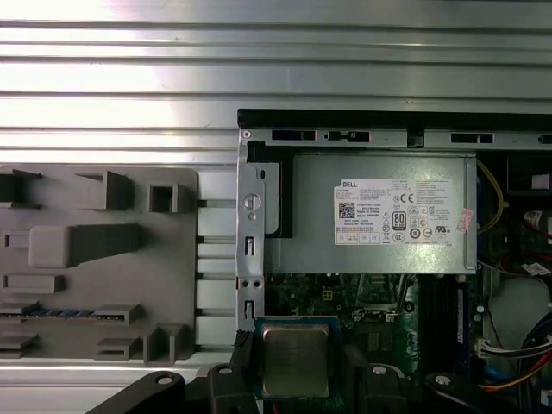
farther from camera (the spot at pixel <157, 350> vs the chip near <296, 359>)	spot at pixel <157, 350>
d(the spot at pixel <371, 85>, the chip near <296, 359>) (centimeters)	32.8
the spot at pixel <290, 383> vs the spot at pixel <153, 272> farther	spot at pixel <153, 272>
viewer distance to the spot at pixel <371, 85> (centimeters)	38.3
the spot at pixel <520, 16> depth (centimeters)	38.6
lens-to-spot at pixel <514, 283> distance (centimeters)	37.4
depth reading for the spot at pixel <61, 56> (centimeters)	38.0
